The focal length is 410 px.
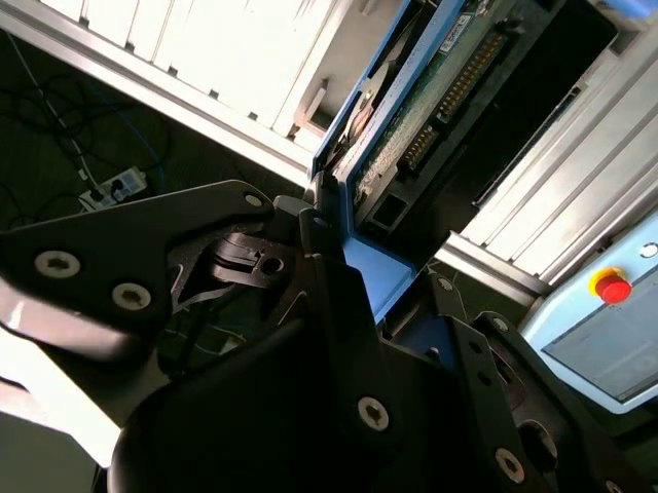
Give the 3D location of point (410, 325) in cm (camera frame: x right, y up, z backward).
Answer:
(2.5, -2.4, -12.1)

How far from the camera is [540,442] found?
94 mm

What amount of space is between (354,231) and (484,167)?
4.1 cm

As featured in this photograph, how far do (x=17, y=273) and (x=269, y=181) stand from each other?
1257mm

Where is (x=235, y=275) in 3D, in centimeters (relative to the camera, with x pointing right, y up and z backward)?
(-2.4, -0.8, -10.6)

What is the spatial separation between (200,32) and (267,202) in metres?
0.302

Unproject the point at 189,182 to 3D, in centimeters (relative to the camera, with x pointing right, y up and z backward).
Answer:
(-44.1, 19.9, -129.7)

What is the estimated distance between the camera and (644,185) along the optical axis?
1.343ft

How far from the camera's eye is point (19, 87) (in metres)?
1.160

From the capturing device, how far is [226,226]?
0.098 m

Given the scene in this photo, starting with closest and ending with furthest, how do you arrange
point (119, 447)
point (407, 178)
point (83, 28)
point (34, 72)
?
point (119, 447), point (407, 178), point (83, 28), point (34, 72)

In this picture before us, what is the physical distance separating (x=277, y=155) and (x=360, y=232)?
294 mm

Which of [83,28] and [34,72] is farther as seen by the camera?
[34,72]

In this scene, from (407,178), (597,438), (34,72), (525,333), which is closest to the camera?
(597,438)

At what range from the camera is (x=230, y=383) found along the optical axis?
0.067m

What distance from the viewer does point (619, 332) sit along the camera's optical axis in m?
0.462

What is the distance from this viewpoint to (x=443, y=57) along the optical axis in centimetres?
12.3

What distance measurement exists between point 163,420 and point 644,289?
0.523 meters

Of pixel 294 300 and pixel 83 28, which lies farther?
pixel 83 28

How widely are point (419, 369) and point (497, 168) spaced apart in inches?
2.33

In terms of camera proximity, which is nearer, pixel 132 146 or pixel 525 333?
pixel 525 333

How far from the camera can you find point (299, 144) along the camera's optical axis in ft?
1.295

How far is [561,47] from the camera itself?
0.097 metres
